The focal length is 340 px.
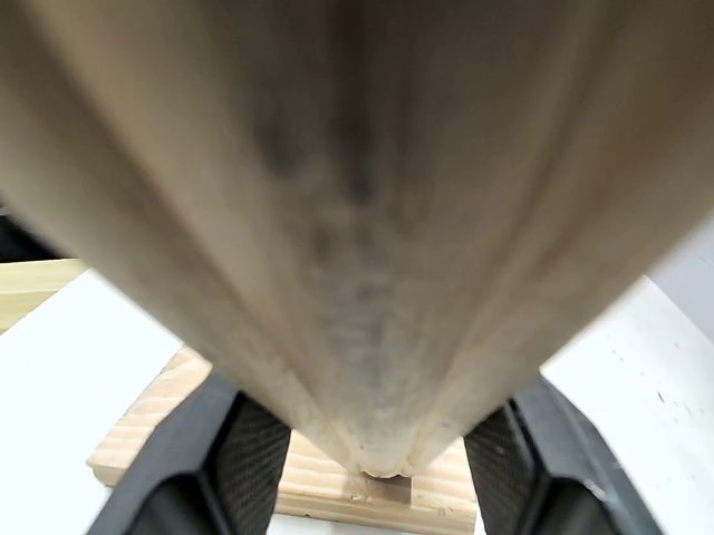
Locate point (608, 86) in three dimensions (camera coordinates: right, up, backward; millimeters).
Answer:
(19, 16, -27)

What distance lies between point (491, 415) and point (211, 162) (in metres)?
0.066

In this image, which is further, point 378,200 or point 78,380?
point 78,380

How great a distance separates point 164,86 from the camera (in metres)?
0.029

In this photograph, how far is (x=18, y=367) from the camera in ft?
0.999

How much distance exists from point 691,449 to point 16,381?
0.513m

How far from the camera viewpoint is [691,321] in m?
0.285

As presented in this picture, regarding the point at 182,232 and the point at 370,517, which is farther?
the point at 370,517

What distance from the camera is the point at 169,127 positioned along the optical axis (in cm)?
3.0

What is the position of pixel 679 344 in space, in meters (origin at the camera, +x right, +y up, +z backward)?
(0.246, -0.040, -0.266)

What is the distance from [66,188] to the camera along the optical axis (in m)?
0.032

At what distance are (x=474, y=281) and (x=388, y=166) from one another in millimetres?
18

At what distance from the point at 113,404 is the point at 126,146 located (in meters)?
0.311

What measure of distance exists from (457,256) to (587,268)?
1.5 centimetres

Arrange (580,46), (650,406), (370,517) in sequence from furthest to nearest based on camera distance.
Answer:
(650,406), (370,517), (580,46)

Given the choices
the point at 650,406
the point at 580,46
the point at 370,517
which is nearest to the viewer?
the point at 580,46

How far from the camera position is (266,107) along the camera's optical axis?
29 millimetres

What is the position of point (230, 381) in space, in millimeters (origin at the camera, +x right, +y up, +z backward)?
(-26, -17, -64)

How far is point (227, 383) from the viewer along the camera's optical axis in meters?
0.065

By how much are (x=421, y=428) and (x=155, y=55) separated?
7.2 centimetres

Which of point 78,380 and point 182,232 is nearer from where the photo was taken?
point 182,232

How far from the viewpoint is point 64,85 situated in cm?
2.8

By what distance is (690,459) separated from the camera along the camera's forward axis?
198mm
